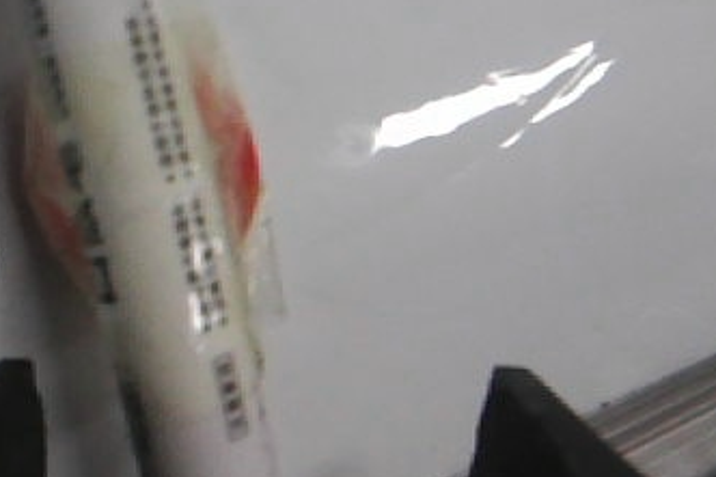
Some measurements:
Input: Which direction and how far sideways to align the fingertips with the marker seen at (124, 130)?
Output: Maybe 14mm left.
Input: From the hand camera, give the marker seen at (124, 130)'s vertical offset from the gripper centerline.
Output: Offset is 35mm up.
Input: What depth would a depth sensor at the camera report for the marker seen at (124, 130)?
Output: The camera is 107mm from the marker seen at (124, 130).
